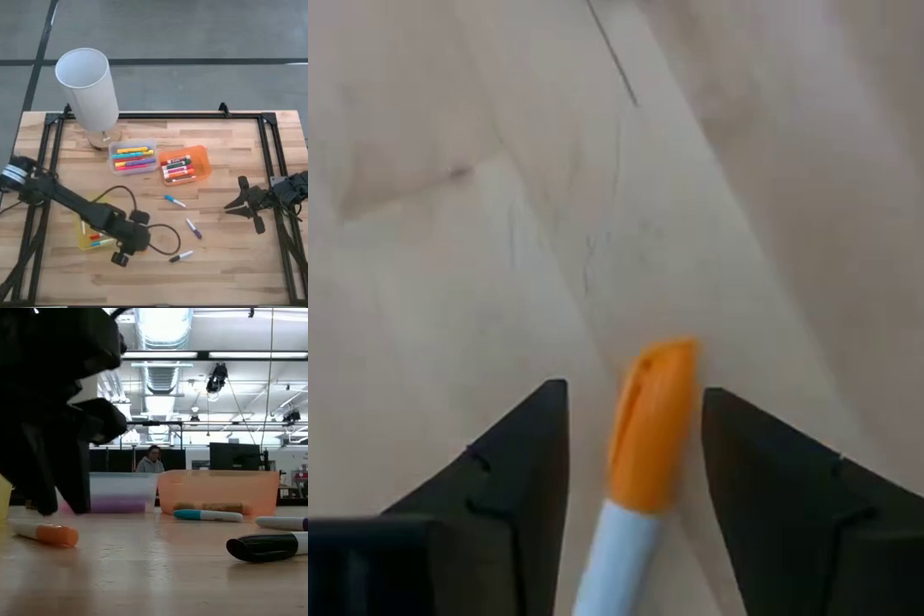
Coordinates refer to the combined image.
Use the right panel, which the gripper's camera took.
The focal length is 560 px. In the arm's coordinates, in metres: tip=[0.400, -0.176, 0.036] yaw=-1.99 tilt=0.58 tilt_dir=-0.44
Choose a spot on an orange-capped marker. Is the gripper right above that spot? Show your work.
Orange-capped marker: pixel (640, 449)
Going straight down, the gripper lands at: (636, 413)
Offset right in the picture: about 0.001 m
Offset up in the picture: about -0.007 m
Picture right, in the arm's axes = (cos(yaw), sin(yaw)) = (cos(-1.99), sin(-1.99)) = (-0.407, -0.913)
Picture up, in the arm's axes = (-sin(yaw), cos(yaw)) = (0.913, -0.407)
Move = offset right * picture right + offset up * picture up = 0.001 * (-0.407, -0.913) + (-0.007) * (0.913, -0.407) = (-0.007, 0.002) m
New position = tip + move = (0.400, -0.176) + (-0.007, 0.002) = (0.393, -0.174) m
Distance to move = sqrt((-0.007)^2 + 0.002^2) = 0.007 m
Lined up (within 0.02 m)? 0.007 < 0.02, so yes
